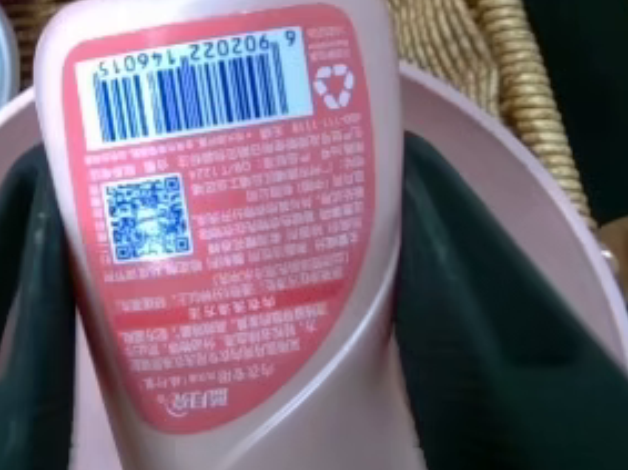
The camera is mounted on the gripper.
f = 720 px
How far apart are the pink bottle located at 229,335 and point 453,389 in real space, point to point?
The distance of the pink bottle located at 229,335 from point 453,389 is about 29 mm.
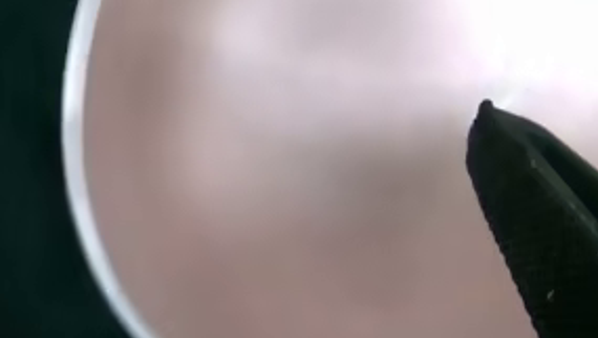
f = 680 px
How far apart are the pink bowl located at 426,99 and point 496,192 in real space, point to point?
The distance of the pink bowl located at 426,99 from point 496,192 is about 73 mm.
